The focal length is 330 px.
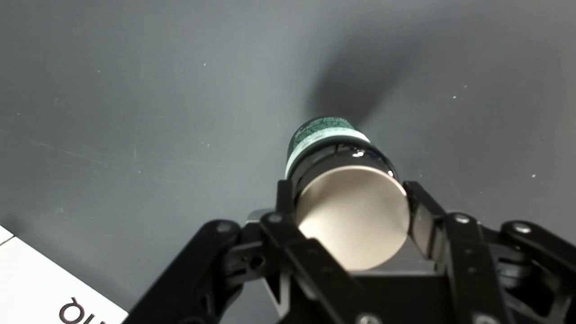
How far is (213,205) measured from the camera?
0.380 metres

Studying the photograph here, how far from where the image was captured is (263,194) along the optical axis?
0.369m

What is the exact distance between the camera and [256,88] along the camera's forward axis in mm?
329

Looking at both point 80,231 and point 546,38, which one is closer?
point 546,38

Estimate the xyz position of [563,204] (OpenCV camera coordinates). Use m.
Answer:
(0.284, 0.042, 0.343)

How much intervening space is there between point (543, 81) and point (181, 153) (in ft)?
1.186

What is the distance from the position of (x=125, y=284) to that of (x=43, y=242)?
116mm

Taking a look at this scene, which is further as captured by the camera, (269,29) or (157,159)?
(157,159)

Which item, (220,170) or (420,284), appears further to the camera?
(220,170)

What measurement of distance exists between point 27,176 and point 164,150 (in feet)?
0.582

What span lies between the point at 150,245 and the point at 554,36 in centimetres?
47.4

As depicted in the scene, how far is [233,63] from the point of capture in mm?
322

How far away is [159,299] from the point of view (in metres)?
0.083

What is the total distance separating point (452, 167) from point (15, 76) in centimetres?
46.4

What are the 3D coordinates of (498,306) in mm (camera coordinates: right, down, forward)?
(46, 32, 73)

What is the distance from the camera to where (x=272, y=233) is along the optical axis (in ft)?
0.369

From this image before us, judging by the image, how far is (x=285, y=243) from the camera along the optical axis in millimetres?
102

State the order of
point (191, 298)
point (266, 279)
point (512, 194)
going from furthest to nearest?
1. point (512, 194)
2. point (266, 279)
3. point (191, 298)

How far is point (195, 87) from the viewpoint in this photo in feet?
1.094

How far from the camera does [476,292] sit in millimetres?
78

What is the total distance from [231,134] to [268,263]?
0.803 feet

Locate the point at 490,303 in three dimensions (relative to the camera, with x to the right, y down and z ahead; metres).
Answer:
(0.045, 0.031, 0.074)

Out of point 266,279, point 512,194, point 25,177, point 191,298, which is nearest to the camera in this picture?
point 191,298
